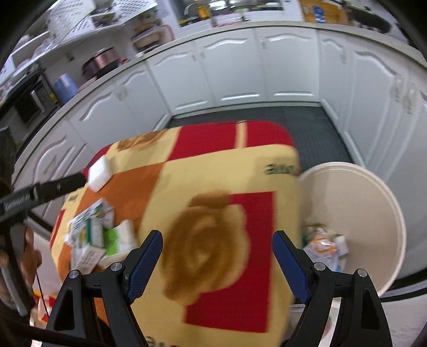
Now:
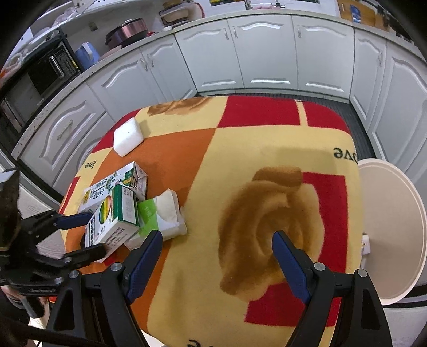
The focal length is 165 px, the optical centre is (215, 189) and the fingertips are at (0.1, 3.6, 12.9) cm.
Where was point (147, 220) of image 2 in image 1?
[112, 244]
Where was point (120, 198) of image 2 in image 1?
[90, 229]
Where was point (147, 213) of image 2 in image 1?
[111, 239]
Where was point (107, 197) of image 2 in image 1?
[83, 228]
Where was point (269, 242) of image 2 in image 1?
[198, 258]
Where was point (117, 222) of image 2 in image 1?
[89, 247]
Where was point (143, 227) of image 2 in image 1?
[109, 249]
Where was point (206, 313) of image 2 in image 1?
[155, 315]
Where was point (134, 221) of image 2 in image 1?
[102, 245]
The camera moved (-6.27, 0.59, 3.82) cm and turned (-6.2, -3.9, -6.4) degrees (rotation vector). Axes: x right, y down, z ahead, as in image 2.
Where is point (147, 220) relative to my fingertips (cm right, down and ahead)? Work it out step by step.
Same point in image 1: (112, 244)
Lens distortion: too large to triangulate
Depth ~ 16.1 cm
Right of the camera ~ -7.0 cm
Down from the camera ~ 3.3 cm
From the fingertips = (right, down, depth) - fingertips = (-7.0, 3.3, 16.1) - (0.1, 3.6, 12.9) = (-7.1, -0.3, 3.2) cm
Would closing now pinch that exact spot? no
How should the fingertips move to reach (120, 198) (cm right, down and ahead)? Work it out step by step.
Same point in image 1: (90, 229)
Lens distortion: too large to triangulate
Depth ~ 14.7 cm
Right of the camera ~ -9.6 cm
Down from the camera ~ 0.9 cm
From the fingertips = (right, down, depth) - fingertips = (-9.6, 0.9, 14.7) - (0.1, 3.6, 12.9) = (-9.7, -2.7, 1.8) cm
Would closing now pinch that exact spot? no
